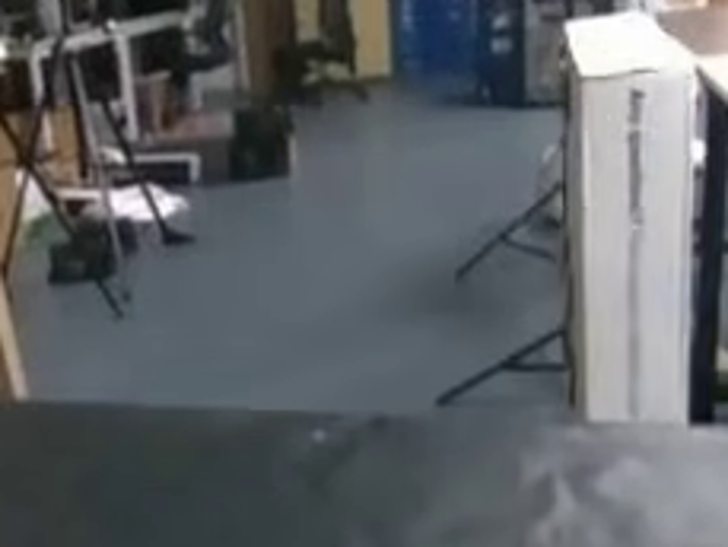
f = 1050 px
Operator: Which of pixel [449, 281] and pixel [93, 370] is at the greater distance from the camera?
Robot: Pixel [449, 281].
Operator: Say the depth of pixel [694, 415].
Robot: 2.35 m.
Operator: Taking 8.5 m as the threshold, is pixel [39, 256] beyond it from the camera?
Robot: No.
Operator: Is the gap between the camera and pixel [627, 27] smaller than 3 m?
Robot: Yes.
